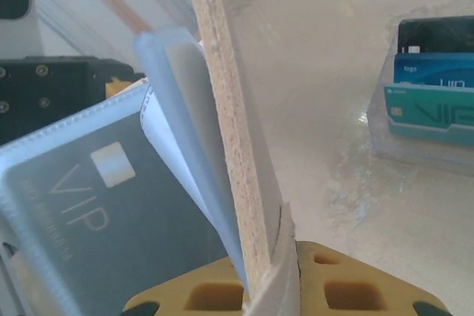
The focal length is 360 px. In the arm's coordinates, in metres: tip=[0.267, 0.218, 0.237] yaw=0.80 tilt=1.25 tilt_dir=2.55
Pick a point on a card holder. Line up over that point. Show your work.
Card holder: pixel (439, 127)
Spot straight below the gripper: below the image
Gap right in the image ≈ 0.052 m
Gap up in the image ≈ 0.187 m
Image right, in the arm's axes = (cos(yaw), sin(yaw)) = (cos(0.80), sin(0.80)) = (0.697, 0.717)
Image up, in the arm's axes = (-sin(yaw), cos(yaw)) = (-0.717, 0.697)
Move = gap right × image right + gap up × image up = 0.052 × (0.697, 0.717) + 0.187 × (-0.717, 0.697) = (-0.098, 0.168) m
New position = tip + move = (0.267, 0.218) + (-0.098, 0.168) = (0.169, 0.386) m
Distance to move = √((-0.098)² + 0.168²) = 0.194 m
Lined up already (within 0.02 m)? 0.194 ≥ 0.02, so no
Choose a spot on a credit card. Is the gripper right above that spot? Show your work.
Credit card: pixel (468, 69)
Spot straight below the gripper: below the image
Gap right in the image ≈ 0.089 m
Gap up in the image ≈ 0.209 m
Image right, in the arm's axes = (cos(yaw), sin(yaw)) = (cos(0.80), sin(0.80)) = (0.697, 0.717)
Image up, in the arm's axes = (-sin(yaw), cos(yaw)) = (-0.717, 0.697)
Move = gap right × image right + gap up × image up = 0.089 × (0.697, 0.717) + 0.209 × (-0.717, 0.697) = (-0.088, 0.209) m
New position = tip + move = (0.267, 0.218) + (-0.088, 0.209) = (0.179, 0.427) m
Distance to move = √((-0.088)² + 0.209²) = 0.227 m
Lined up (within 0.02 m)? 0.227 ≥ 0.02, so no
